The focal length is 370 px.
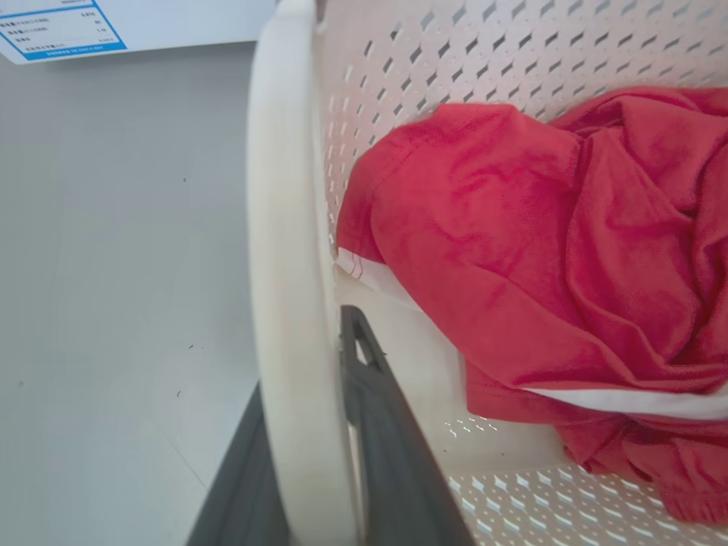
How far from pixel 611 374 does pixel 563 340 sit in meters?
0.025

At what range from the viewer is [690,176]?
0.191 metres

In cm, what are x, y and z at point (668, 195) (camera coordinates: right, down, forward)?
(15.3, -3.9, 19.5)

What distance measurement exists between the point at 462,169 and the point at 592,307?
9.5 centimetres

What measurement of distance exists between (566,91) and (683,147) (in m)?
0.063

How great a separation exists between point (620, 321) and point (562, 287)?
0.096ft

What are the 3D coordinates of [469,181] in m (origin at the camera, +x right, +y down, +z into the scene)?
(0.056, -0.050, 0.208)

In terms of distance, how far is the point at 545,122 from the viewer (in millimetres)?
222

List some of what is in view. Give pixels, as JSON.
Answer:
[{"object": "blue-printed label", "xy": [54, 26]}]

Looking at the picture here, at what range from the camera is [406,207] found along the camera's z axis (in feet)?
0.651

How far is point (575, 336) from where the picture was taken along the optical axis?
0.183 metres

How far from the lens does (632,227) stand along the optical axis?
19.7 cm

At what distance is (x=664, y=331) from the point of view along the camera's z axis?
18.1 centimetres

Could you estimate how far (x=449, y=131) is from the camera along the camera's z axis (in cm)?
20.8

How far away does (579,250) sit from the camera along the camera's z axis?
0.647 feet
